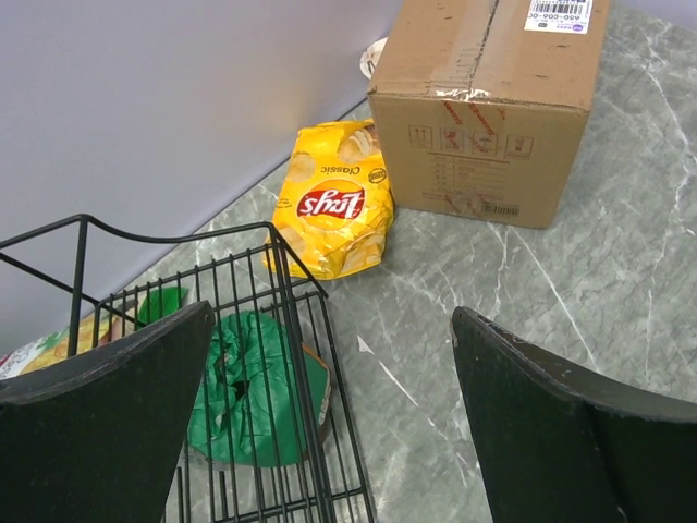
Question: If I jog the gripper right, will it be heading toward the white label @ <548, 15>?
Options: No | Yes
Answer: Yes

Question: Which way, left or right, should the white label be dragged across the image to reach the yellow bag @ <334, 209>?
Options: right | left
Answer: left

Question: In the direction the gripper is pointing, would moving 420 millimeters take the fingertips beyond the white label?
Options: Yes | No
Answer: Yes

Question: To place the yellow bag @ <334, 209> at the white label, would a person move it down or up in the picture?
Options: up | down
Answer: up

